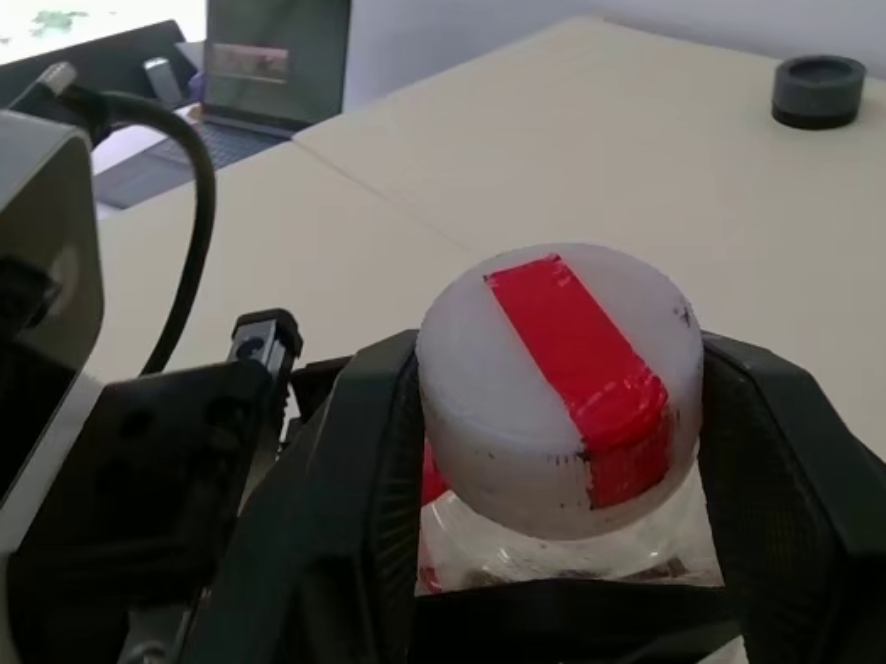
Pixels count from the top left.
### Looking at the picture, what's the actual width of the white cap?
Roughly 34mm.

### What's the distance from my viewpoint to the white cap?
Close to 78mm.

